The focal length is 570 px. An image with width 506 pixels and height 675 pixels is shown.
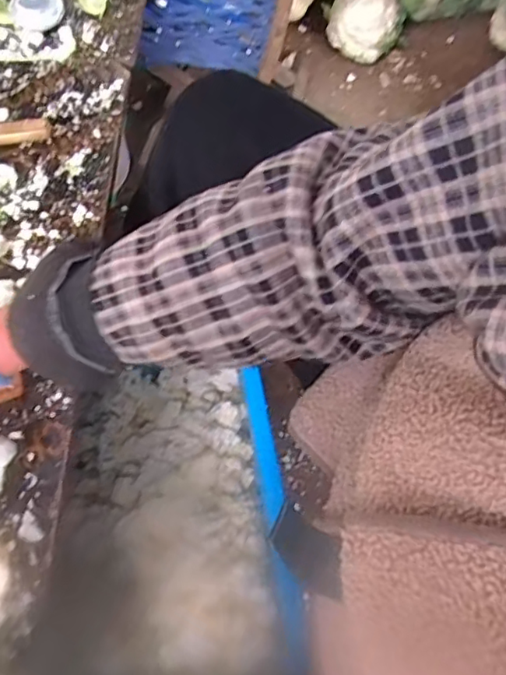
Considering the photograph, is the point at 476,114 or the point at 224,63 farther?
the point at 224,63

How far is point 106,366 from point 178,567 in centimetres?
31.5

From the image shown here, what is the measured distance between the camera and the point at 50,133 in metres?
0.626

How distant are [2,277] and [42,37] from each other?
349 mm

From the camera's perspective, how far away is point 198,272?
1.169 ft

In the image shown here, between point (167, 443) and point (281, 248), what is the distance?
48.7 centimetres

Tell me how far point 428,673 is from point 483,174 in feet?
0.618

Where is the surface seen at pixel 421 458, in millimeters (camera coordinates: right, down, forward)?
(75, 52, 260)

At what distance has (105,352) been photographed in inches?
15.90

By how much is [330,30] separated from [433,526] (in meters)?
1.187

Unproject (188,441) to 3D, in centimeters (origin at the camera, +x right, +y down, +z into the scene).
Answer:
(-8.2, 12.9, 75.6)

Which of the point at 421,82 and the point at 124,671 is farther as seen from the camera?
the point at 421,82

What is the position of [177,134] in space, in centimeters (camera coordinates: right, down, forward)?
(-6.3, -17.3, 46.8)

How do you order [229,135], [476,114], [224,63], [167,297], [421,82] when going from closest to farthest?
1. [476,114]
2. [167,297]
3. [229,135]
4. [224,63]
5. [421,82]

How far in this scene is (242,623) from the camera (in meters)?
0.618

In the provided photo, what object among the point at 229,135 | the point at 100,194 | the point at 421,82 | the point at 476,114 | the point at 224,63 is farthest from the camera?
the point at 421,82

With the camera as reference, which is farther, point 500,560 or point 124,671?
point 124,671

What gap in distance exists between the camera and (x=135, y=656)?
651mm

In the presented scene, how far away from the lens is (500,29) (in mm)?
945

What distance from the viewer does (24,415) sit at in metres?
0.521

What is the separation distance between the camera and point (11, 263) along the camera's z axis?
1.894 feet

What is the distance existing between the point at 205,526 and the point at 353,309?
16.88 inches

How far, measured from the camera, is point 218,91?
442mm
